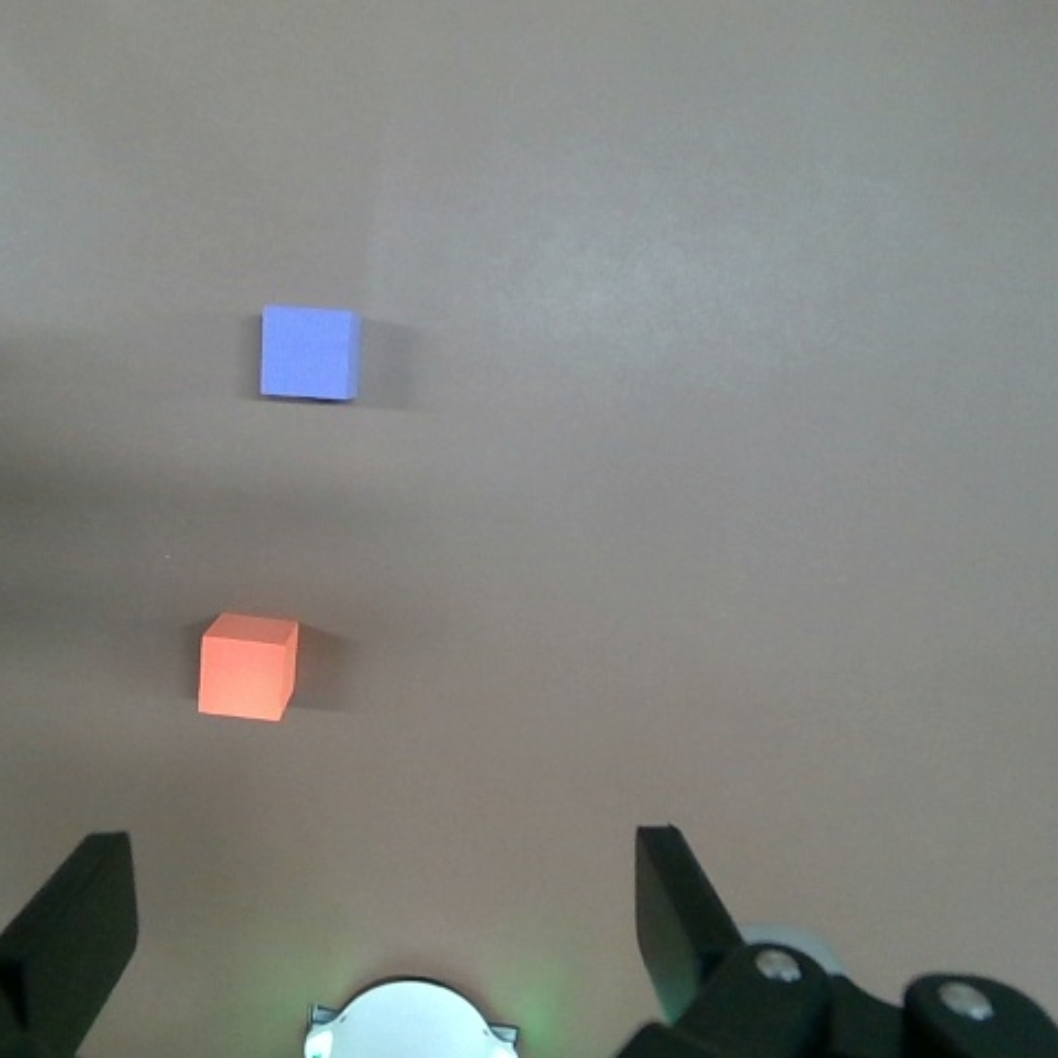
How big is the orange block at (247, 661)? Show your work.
Actual size: about 7.5 cm
Opposite edges: (242, 717), (252, 618)
Size in pixels = sqrt((252 - 242)^2 + (717 - 618)^2) = 100 px
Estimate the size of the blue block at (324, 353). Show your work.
Actual size: about 6.5 cm
Opposite edges: (264, 351), (358, 355)
Size in pixels = sqrt((358 - 264)^2 + (355 - 351)^2) = 94 px
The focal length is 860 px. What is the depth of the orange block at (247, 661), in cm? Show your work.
Distance = focal length * actual size / size in pixels = 860 * 7.5 / 100 = 64.5 cm
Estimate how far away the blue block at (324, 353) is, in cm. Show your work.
Distance = focal length * actual size / size in pixels = 860 * 6.5 / 94 = 59.5 cm
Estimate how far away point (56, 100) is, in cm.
61.0
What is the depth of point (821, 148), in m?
0.60
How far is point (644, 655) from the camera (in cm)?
67.9
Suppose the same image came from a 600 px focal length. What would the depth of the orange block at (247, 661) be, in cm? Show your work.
Distance = focal length * actual size / size in pixels = 600 * 7.5 / 100 = 45.0 cm
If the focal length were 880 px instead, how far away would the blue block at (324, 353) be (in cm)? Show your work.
Distance = focal length * actual size / size in pixels = 880 * 6.5 / 94 = 60.9 cm
